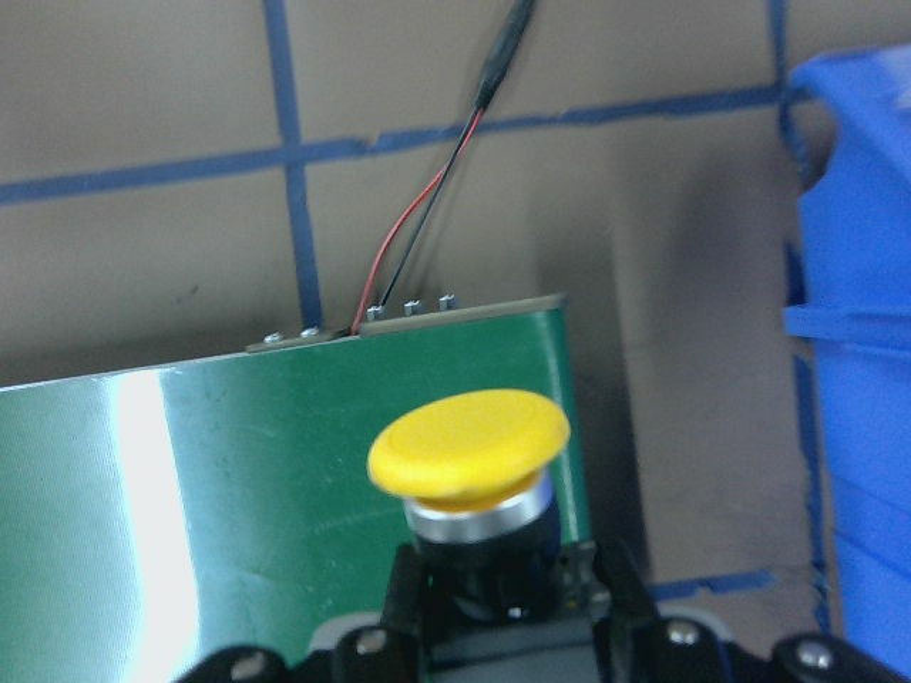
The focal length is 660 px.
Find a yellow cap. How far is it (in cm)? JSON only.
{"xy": [460, 454], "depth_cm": 13.9}
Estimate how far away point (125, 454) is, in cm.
25.9
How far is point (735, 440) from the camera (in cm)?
33.2
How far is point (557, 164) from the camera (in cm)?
31.9
